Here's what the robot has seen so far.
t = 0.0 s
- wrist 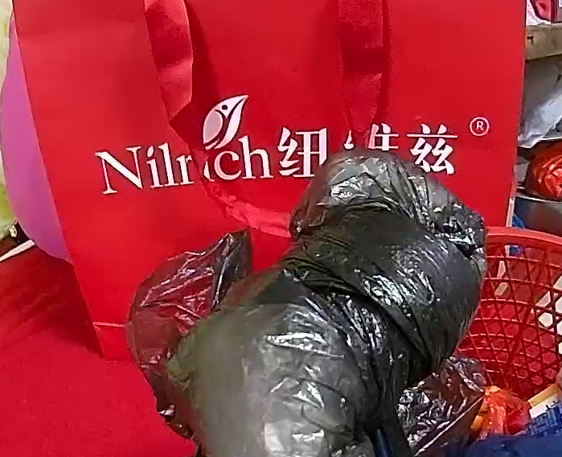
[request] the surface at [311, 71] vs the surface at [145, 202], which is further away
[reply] The surface at [145, 202].
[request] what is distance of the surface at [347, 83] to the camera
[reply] 30 cm.
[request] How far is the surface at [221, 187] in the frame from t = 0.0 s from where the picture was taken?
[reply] 35 cm.
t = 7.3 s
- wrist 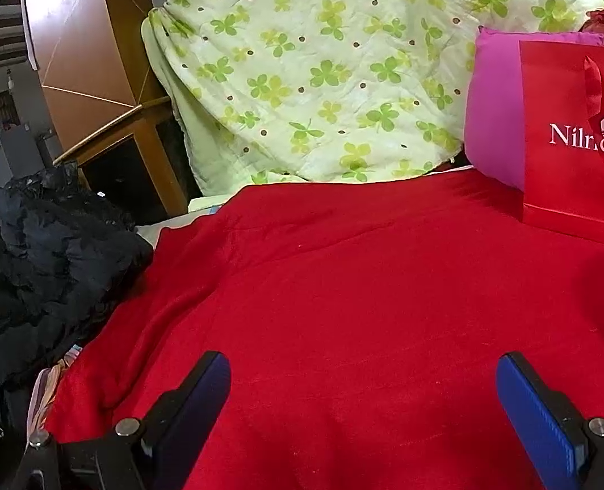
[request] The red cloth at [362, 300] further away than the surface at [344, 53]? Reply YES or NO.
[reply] NO.
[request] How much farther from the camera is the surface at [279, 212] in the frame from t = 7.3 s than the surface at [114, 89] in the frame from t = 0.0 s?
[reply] 51 cm.
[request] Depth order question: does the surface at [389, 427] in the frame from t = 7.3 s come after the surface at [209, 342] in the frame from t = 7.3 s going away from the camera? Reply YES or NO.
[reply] NO.
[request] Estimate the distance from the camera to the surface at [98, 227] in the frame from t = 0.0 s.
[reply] 36 cm.
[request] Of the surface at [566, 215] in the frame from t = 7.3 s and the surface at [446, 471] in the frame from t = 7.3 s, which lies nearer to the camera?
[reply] The surface at [446, 471] in the frame from t = 7.3 s.
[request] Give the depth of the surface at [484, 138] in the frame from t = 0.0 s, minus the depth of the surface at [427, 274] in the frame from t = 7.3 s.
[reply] -20 cm.
